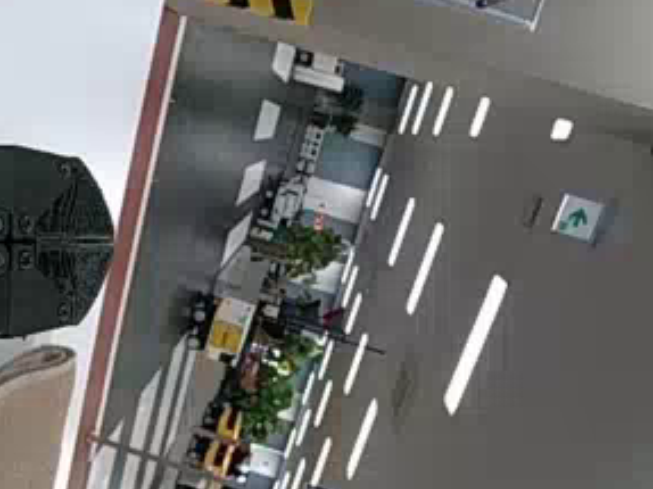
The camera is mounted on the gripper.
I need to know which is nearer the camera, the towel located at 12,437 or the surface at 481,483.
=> towel located at 12,437
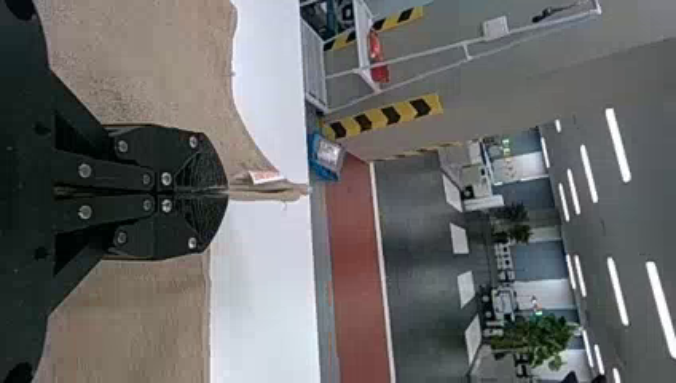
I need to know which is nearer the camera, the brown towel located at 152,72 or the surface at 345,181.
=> brown towel located at 152,72
